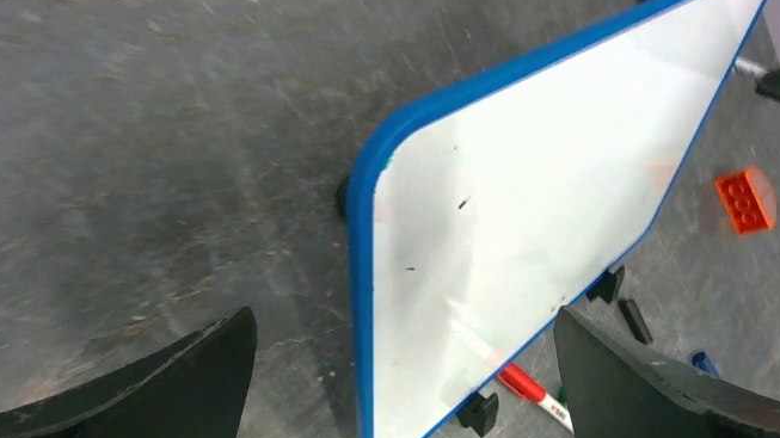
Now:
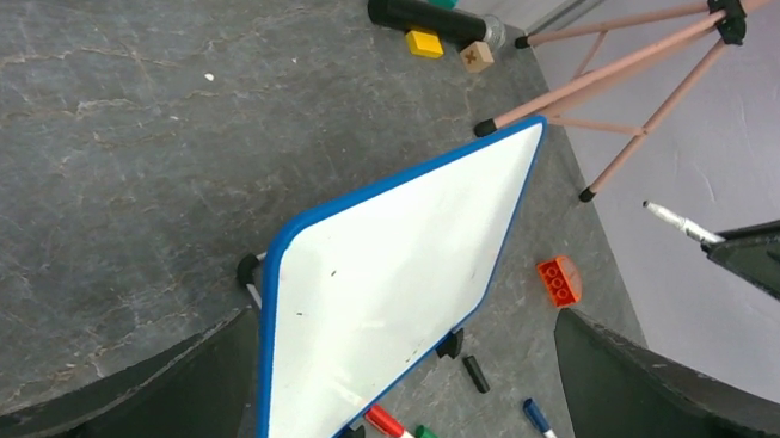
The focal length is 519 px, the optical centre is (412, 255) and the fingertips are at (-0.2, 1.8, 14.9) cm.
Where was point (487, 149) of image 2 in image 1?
[691, 2]
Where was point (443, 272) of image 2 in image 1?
[601, 192]
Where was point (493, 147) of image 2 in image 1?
out of view
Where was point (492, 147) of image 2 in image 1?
out of view
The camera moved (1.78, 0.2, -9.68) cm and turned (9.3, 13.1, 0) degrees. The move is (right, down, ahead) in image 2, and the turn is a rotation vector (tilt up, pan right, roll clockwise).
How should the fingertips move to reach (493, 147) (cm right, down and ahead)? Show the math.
In image 1: out of view, so can't triangulate
Depth by eye ≈ 35.6 cm
Right of the camera = (x − centre x) × depth ÷ focal length = (493 − 412) × 35.6 ÷ 519 = 5.6 cm
Down from the camera = (y − centre y) × depth ÷ focal length = (147 − 255) × 35.6 ÷ 519 = -7.4 cm
Offset = (right, down, depth) − fingertips = (5.6, -7.4, 35.6) − (-0.2, 1.8, 14.9) = (5.8, -9.2, 20.7) cm
Between the fingers? no
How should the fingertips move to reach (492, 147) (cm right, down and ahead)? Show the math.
In image 1: out of view, so can't triangulate
Depth by eye ≈ 35.6 cm
Right of the camera = (x − centre x) × depth ÷ focal length = (492 − 412) × 35.6 ÷ 519 = 5.5 cm
Down from the camera = (y − centre y) × depth ÷ focal length = (147 − 255) × 35.6 ÷ 519 = -7.4 cm
Offset = (right, down, depth) − fingertips = (5.5, -7.4, 35.6) − (-0.2, 1.8, 14.9) = (5.7, -9.2, 20.7) cm
Between the fingers? no
